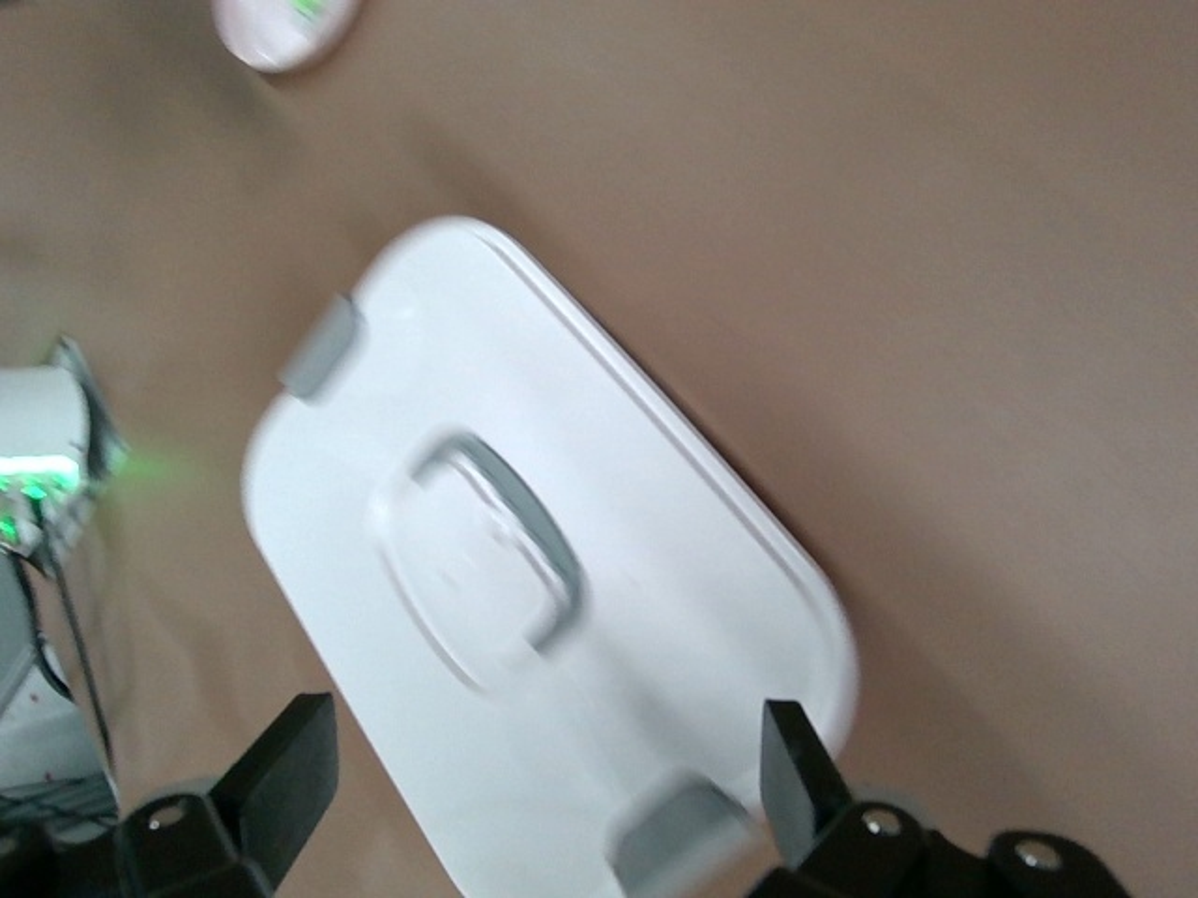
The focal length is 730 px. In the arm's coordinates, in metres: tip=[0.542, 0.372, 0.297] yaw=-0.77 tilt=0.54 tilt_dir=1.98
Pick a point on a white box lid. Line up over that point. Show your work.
White box lid: at (543, 562)
Spot straight below the gripper: (747, 625)
Gap right in the image ≈ -0.113 m
Gap up in the image ≈ 0.022 m
Image right, in the arm's axes = (cos(yaw), sin(yaw)) = (cos(-0.77), sin(-0.77)) = (0.718, -0.696)
Image up, in the arm's axes = (-sin(yaw), cos(yaw)) = (0.696, 0.718)
Move = gap right · image right + gap up · image up = -0.113 · (0.718, -0.696) + 0.022 · (0.696, 0.718) = (-0.066, 0.094) m
New position = tip + move = (0.542, 0.372) + (-0.066, 0.094) = (0.476, 0.466) m
Length of the move = √((-0.066)² + 0.094²) = 0.115 m
Lined up before moving (within 0.02 m)? 0.115 ≥ 0.02, so no
